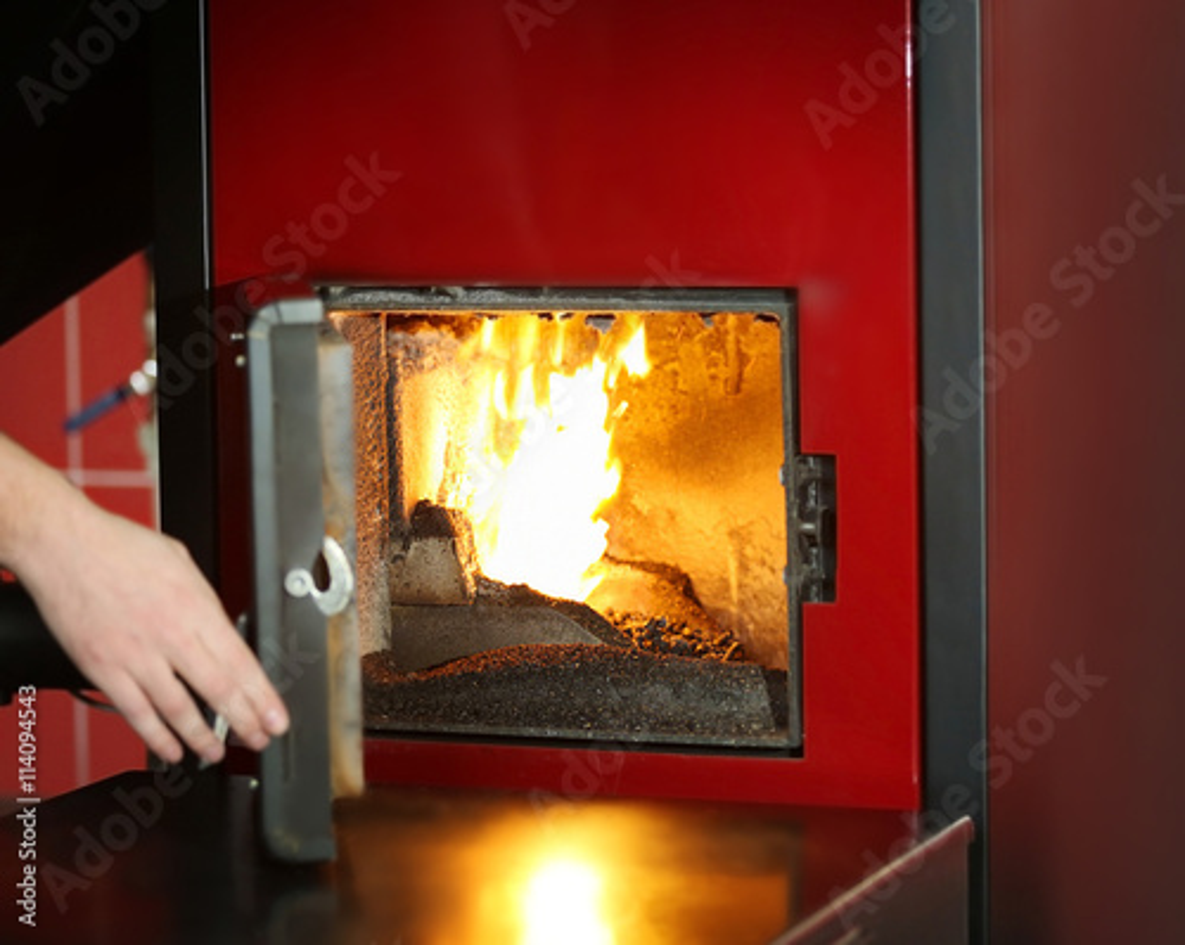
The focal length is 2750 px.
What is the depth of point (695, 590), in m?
1.843
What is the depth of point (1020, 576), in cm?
161.8
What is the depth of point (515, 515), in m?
1.876
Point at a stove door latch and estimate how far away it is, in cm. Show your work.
Location: (814, 529)
Opposite edges: (811, 455), (814, 602)
Span in pixels = sqrt((814 - 811)^2 + (602 - 455)^2) = 147 px
True span ≈ 8.8 cm
Distance = focal length * true span / span in pixels = 2750 * 8.8 / 147 = 164.6 cm
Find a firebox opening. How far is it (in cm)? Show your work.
Location: (577, 517)
Opposite edges: (425, 294), (728, 744)
Span in pixels = sqrt((728 - 425)^2 + (744 - 294)^2) = 543 px
True span ≈ 36.0 cm
Distance = focal length * true span / span in pixels = 2750 * 36.0 / 543 = 182.3 cm
